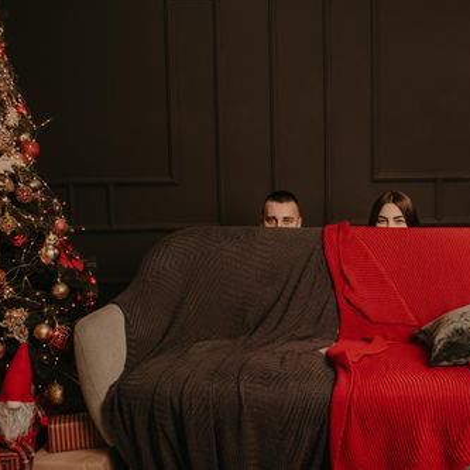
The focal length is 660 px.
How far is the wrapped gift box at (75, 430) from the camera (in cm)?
231.2
